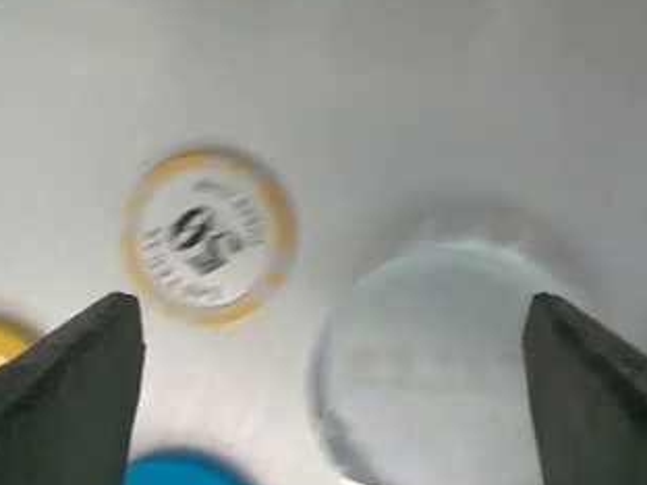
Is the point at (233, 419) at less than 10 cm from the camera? nope
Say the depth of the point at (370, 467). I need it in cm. 20.9 cm or so.
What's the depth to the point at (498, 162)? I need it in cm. 19.5 cm, roughly.
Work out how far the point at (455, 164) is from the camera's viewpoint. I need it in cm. 19.7 cm or so.
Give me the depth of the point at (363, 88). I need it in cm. The depth is 19.9 cm.
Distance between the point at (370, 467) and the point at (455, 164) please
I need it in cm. It's about 7.3 cm.
